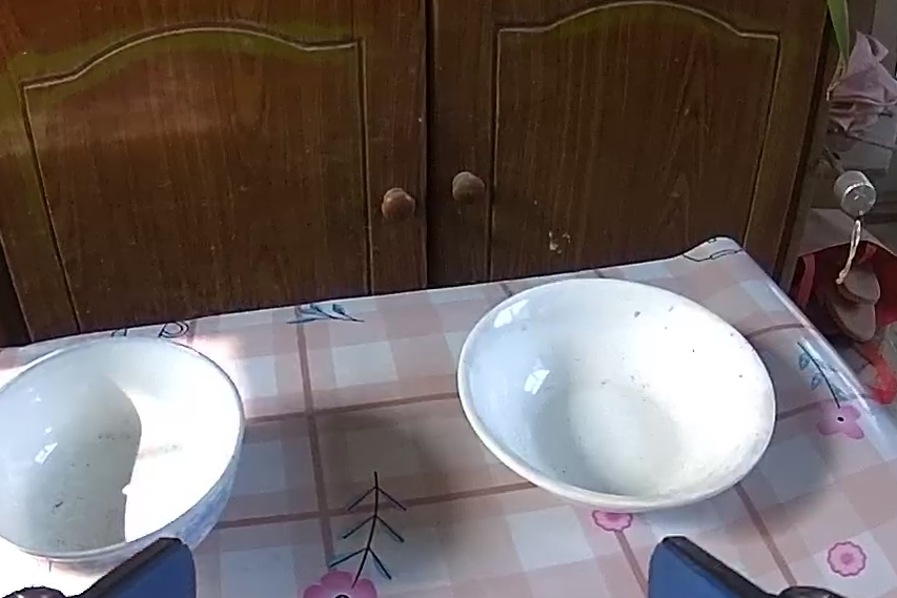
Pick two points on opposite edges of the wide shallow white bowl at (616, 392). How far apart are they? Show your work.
Real span: about 15.2 cm
Edge pixels: (459, 352), (771, 437)
Span in the image = sqrt((771 - 459)^2 + (437 - 352)^2) = 323 px
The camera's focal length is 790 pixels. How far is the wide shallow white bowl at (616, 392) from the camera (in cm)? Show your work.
Distance = focal length * real span / span in the image = 790 * 15.2 / 323 = 37.2 cm
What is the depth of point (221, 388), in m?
0.337
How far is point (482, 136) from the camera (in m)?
0.622
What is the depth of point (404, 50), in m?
0.567
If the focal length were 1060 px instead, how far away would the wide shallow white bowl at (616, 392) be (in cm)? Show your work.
Distance = focal length * real span / span in the image = 1060 * 15.2 / 323 = 49.9 cm
